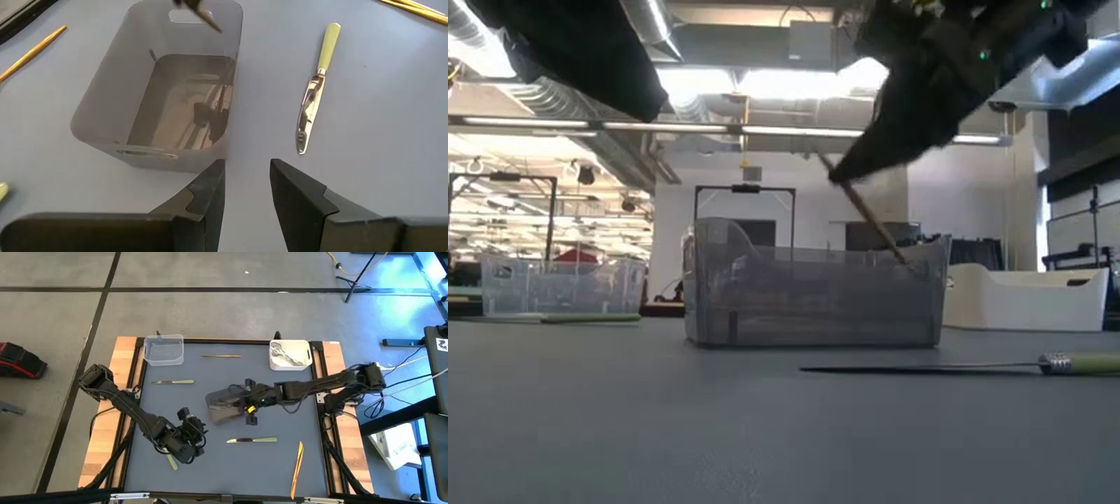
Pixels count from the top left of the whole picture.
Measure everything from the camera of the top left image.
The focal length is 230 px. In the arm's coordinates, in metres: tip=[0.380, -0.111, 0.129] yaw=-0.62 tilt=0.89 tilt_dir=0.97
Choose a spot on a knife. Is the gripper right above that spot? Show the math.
Knife: pixel (312, 105)
Spot straight below the gripper: (240, 218)
Gap right in the picture ≈ 0.095 m
Gap up in the picture ≈ 0.132 m
Picture right, in the arm's axes = (cos(yaw), sin(yaw)) = (cos(-0.62), sin(-0.62)) = (0.814, -0.581)
Picture up, in the arm's axes = (-sin(yaw), cos(yaw)) = (0.581, 0.814)
Move = gap right × picture right + gap up × picture up = 0.095 × (0.814, -0.581) + 0.132 × (0.581, 0.814) = (0.154, 0.052) m
New position = tip + move = (0.380, -0.111) + (0.154, 0.052) = (0.534, -0.059) m
Length of the move = √(0.154² + 0.052²) = 0.163 m
Lined up (within 0.02 m)? 0.163 ≥ 0.02, so no
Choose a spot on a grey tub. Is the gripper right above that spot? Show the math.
Grey tub: pixel (161, 105)
Spot straight below the gripper: (240, 218)
Gap right in the picture ≈ -0.101 m
Gap up in the picture ≈ 0.142 m
Picture right, in the arm's axes = (cos(yaw), sin(yaw)) = (cos(-0.62), sin(-0.62)) = (0.814, -0.581)
Picture up, in the arm's axes = (-sin(yaw), cos(yaw)) = (0.581, 0.814)
Move = gap right × picture right + gap up × picture up = -0.101 × (0.814, -0.581) + 0.142 × (0.581, 0.814) = (0.000, 0.174) m
New position = tip + move = (0.380, -0.111) + (0.000, 0.174) = (0.380, 0.063) m
Length of the move = √(0.000² + 0.174²) = 0.174 m
Lined up (within 0.02 m)? 0.174 ≥ 0.02, so no
